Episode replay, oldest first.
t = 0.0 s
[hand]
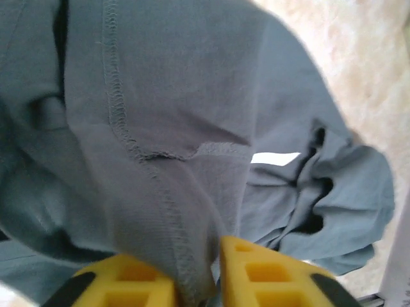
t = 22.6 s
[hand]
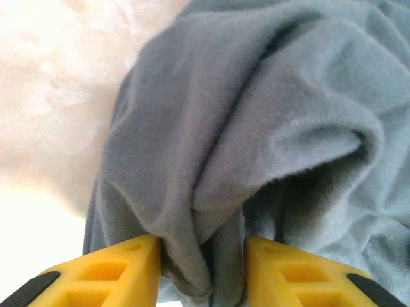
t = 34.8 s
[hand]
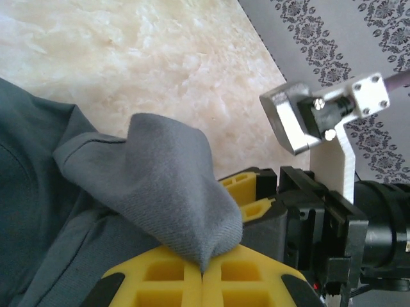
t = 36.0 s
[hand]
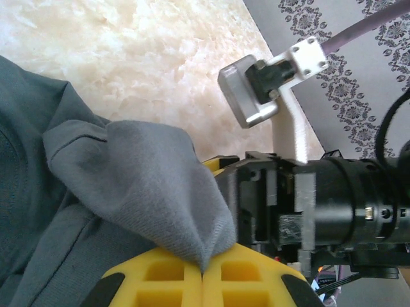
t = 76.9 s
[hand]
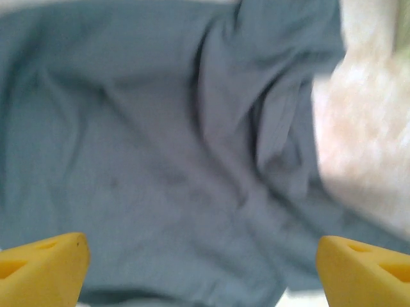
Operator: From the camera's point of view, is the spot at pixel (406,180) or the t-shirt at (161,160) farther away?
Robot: the spot at pixel (406,180)
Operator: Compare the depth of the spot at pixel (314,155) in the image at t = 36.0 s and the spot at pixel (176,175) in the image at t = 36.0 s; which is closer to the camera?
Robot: the spot at pixel (176,175) in the image at t = 36.0 s
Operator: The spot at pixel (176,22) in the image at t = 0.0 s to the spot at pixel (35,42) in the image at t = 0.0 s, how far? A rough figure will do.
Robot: 82 mm
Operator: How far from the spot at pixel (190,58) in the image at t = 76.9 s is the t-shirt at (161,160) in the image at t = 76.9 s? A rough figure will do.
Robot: 142 mm
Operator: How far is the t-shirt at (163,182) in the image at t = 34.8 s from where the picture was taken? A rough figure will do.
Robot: 83 mm
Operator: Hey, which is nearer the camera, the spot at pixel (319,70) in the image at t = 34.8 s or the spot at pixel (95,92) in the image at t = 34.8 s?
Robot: the spot at pixel (95,92) in the image at t = 34.8 s
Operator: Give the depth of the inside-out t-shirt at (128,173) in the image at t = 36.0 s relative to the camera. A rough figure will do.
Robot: 88 mm
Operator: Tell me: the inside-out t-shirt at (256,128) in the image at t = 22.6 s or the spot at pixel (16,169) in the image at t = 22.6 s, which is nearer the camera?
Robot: the inside-out t-shirt at (256,128) in the image at t = 22.6 s
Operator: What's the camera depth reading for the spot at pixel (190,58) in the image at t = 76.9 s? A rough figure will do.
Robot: 332 mm
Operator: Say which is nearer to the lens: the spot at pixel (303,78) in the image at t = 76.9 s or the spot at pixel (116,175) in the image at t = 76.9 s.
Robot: the spot at pixel (116,175) in the image at t = 76.9 s
